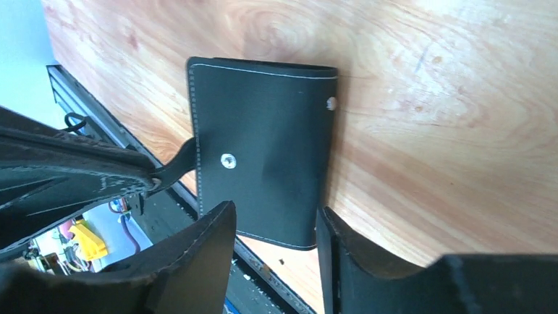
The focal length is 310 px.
How far are the tips of the gripper jaws from the card holder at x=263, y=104 (inches)?

2.0 inches

